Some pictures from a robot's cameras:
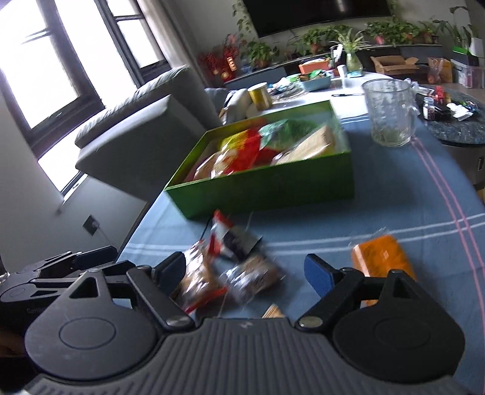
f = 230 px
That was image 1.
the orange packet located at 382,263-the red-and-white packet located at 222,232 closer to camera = the orange packet
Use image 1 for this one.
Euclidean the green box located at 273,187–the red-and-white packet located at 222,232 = 8.6cm
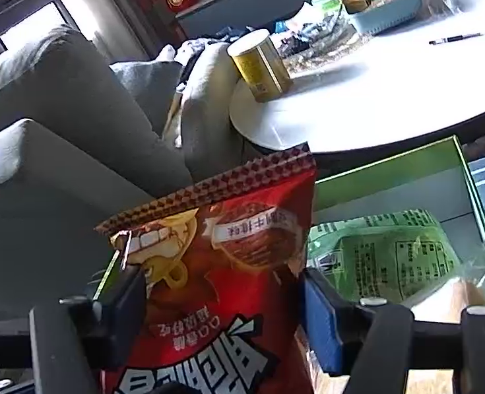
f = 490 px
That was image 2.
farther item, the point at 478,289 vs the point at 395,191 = the point at 395,191
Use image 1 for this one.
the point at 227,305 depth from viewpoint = 22.2cm
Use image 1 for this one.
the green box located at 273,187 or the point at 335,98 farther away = the point at 335,98
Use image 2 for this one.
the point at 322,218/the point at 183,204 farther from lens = the point at 322,218
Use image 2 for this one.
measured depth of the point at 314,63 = 93.8cm
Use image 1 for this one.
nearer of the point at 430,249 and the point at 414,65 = the point at 430,249
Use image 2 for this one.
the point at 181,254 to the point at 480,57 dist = 68.3cm
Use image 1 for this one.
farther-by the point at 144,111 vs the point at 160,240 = 21.3cm
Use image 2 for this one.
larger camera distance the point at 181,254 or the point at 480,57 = the point at 480,57
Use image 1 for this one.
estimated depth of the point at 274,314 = 19.0cm
